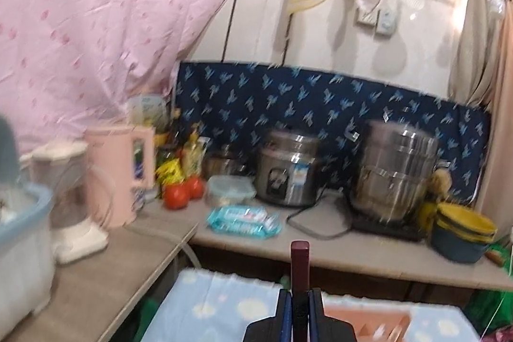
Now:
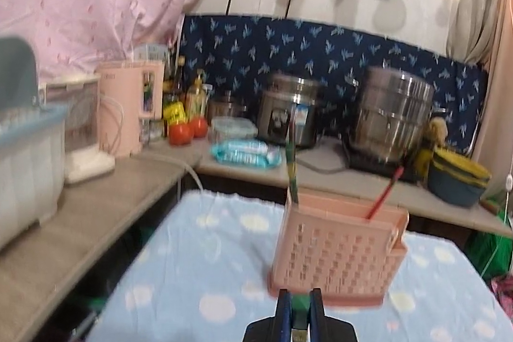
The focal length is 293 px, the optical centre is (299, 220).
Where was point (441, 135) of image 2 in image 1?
[445, 188]
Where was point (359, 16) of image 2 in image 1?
[358, 61]
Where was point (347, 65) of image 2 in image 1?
[347, 115]
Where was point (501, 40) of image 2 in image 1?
[504, 79]
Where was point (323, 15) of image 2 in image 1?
[321, 61]
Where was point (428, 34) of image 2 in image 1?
[429, 76]
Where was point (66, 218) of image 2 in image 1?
[61, 306]
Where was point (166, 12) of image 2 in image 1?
[160, 60]
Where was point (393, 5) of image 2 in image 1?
[393, 47]
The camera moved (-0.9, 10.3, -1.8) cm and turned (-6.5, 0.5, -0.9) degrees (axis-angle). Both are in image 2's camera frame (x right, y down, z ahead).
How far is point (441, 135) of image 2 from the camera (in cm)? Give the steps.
Same point in image 1: (445, 188)
Lens distortion: too large to triangulate
Estimated depth ≈ 101.9 cm
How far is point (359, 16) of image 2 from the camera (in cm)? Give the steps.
Same point in image 1: (358, 61)
Lens distortion: too large to triangulate
Estimated depth ≈ 110.8 cm
